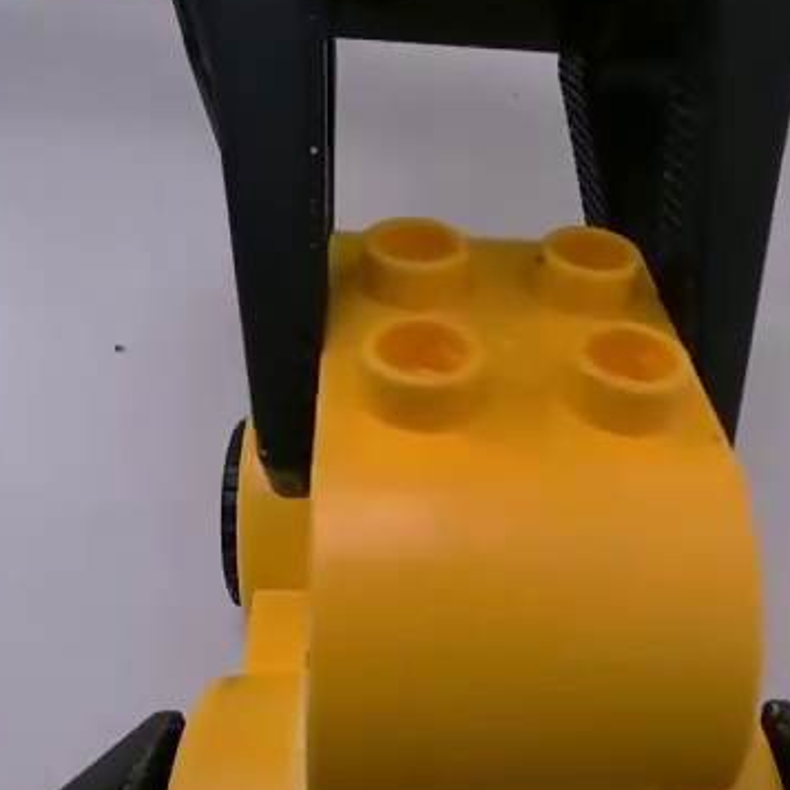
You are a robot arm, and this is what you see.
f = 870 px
Before approaching the black wheel at (231, 514), how far must I move horizontally and vertically to be lined up?
Shift 31 mm left and 17 mm up.

how far forward must the claw go to be level with the black wheel at (231, 514)
23 mm from the fingertips.

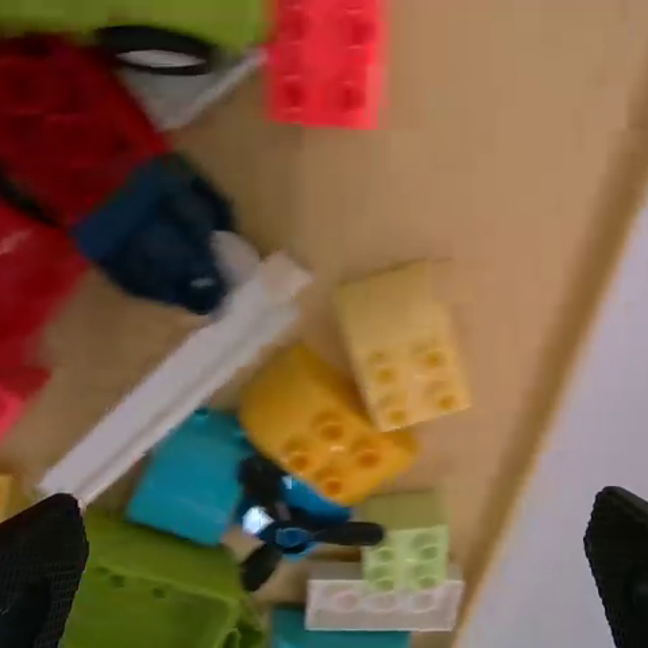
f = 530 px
how far forward must the claw go to be level with the white bar at (174, 380)
54 mm from the fingertips.

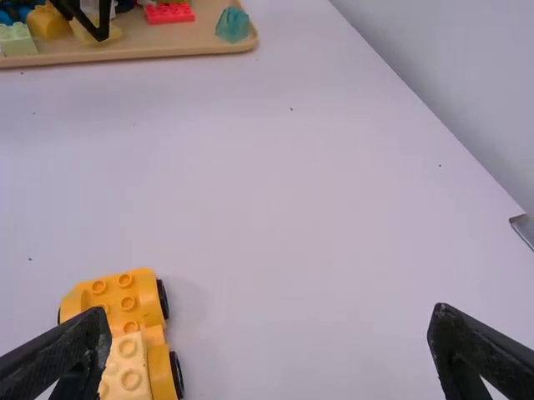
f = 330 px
how far forward must the claw go to be level with the car at (125, 326)
72 mm from the fingertips.

